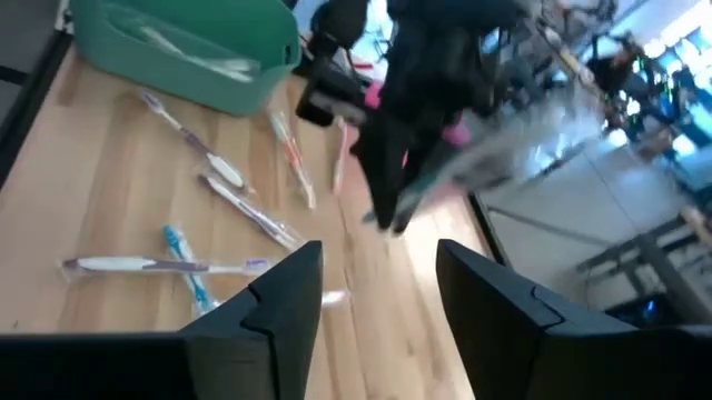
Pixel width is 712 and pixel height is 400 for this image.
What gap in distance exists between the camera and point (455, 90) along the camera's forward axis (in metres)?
0.259

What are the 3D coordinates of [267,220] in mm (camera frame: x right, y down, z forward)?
(-109, 30, 458)

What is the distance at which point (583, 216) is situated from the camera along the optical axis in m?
3.690

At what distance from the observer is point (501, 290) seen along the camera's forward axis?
73mm

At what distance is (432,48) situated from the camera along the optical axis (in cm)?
28.8

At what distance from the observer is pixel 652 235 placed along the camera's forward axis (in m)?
2.664

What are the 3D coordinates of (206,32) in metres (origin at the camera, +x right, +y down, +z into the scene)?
(-0.239, -0.266, 0.582)

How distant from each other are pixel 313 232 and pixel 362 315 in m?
0.127

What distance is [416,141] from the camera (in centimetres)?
29.4

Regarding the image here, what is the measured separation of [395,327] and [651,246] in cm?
297.5

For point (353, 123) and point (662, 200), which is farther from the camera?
point (662, 200)

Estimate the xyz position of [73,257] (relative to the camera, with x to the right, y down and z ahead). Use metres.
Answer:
(-0.255, 0.055, 0.325)

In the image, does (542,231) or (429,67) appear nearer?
(429,67)

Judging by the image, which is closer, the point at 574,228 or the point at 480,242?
the point at 480,242

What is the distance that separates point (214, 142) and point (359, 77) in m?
0.407

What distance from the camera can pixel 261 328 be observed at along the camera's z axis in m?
0.059

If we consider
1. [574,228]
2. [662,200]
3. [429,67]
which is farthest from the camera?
[662,200]

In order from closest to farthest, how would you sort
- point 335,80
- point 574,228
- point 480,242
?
point 335,80
point 480,242
point 574,228

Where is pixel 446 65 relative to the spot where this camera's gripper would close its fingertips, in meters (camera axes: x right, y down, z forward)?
(0.056, -0.112, 0.147)

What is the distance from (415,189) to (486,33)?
0.428 ft

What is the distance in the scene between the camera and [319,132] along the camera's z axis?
2.090ft

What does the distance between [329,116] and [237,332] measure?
256mm

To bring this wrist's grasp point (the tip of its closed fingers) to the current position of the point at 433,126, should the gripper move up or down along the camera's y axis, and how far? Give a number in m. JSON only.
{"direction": "up", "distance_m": 0.074}

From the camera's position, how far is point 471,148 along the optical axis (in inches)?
11.33

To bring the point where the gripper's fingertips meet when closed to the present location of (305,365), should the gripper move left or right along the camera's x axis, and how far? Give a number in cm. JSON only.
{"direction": "left", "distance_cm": 2.2}

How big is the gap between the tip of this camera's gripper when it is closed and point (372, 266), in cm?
42.4

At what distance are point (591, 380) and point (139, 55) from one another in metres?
0.522
